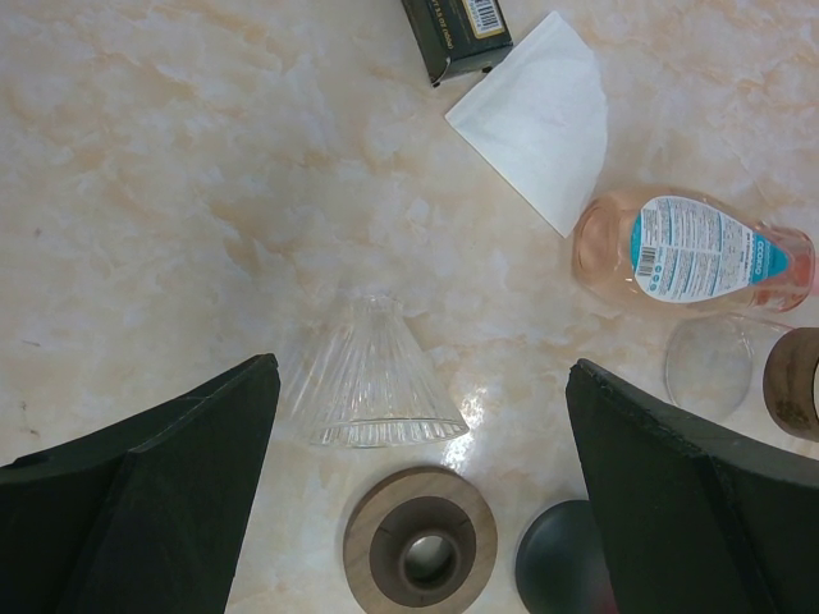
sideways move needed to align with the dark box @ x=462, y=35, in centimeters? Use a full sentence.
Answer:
Relative to the jaws, the side-to-side position of the dark box @ x=462, y=35 is 2.4 cm to the right.
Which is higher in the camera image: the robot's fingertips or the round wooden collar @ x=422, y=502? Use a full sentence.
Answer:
In the camera image, the robot's fingertips appear higher than the round wooden collar @ x=422, y=502.
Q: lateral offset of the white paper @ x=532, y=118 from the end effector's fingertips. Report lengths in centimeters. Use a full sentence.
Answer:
I need to move sideways to line up with the white paper @ x=532, y=118, and the move is 7.7 cm to the right.
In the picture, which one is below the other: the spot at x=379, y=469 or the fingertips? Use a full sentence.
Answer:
The spot at x=379, y=469 appears below the fingertips in the picture.
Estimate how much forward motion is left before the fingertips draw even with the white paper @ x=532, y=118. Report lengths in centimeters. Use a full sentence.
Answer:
The fingertips would come level with the white paper @ x=532, y=118 after a forward move of 23.9 cm.
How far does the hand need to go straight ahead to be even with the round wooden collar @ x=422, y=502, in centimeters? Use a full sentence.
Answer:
Depth-wise, along the approach, the round wooden collar @ x=422, y=502 lies in front of the fingers by 2.6 cm.
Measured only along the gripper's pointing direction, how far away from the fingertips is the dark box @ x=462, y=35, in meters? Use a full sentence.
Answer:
The forward distance from the fingertips along the tool axis to the dark box @ x=462, y=35 is 0.229 m.
